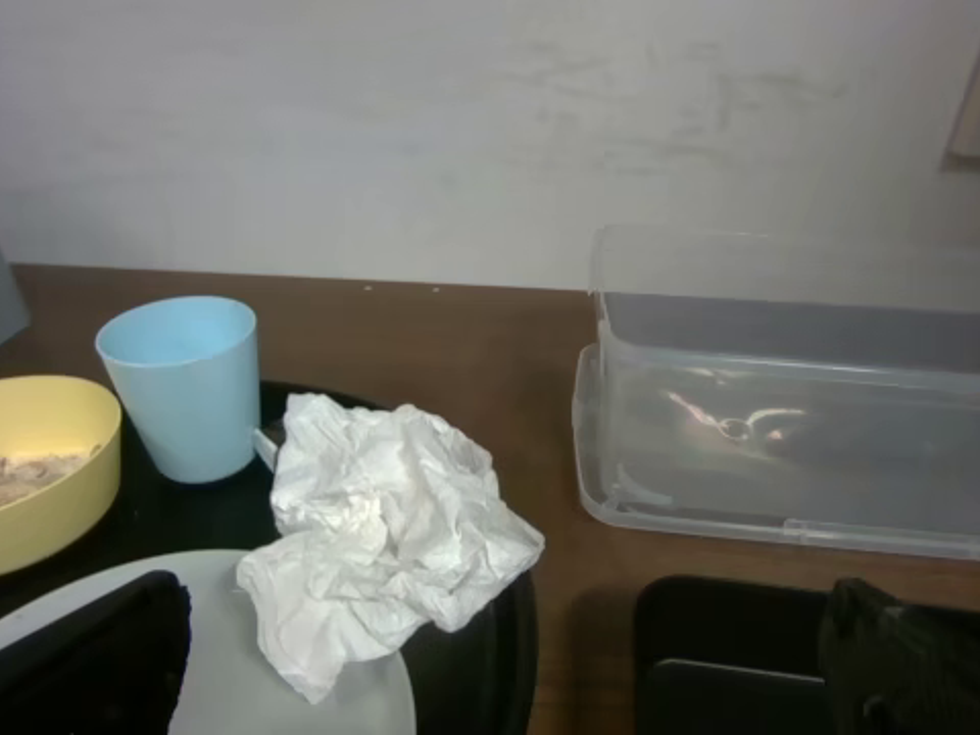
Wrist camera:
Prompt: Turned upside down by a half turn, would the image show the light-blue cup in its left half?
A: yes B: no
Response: B

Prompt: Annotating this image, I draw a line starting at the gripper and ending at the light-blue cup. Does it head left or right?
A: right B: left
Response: B

